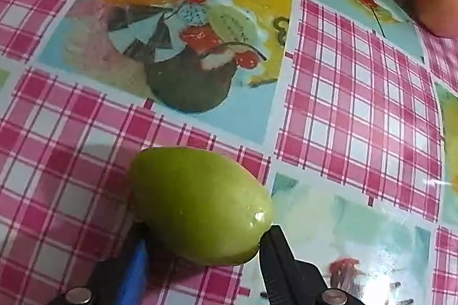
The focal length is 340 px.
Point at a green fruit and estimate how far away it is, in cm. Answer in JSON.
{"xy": [210, 212], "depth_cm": 10.2}
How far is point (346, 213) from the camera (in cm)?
15.5
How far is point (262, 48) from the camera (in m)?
0.178
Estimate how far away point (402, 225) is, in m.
0.162
